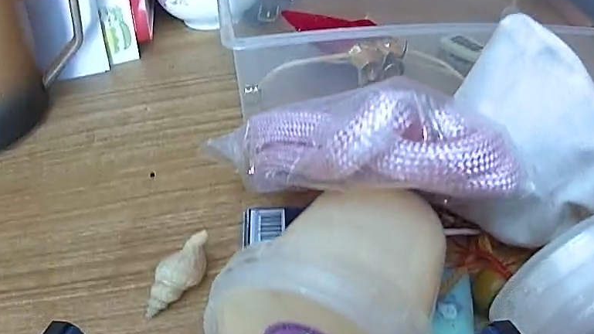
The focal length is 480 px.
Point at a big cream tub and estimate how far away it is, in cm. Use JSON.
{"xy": [337, 311], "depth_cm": 10.7}
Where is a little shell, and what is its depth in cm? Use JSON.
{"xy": [178, 284], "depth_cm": 17.9}
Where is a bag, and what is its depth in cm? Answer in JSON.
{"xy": [360, 149], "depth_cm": 12.9}
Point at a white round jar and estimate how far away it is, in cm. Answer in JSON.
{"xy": [592, 287], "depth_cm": 11.7}
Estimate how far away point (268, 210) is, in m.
0.211
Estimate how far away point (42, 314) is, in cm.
17.9
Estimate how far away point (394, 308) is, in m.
0.109
